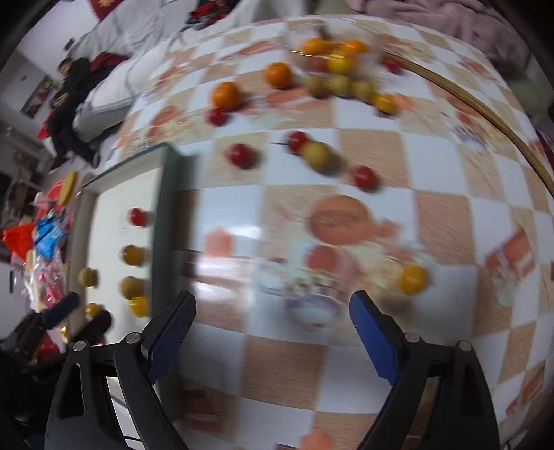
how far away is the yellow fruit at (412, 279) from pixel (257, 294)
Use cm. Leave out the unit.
11.7
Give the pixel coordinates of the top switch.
not found
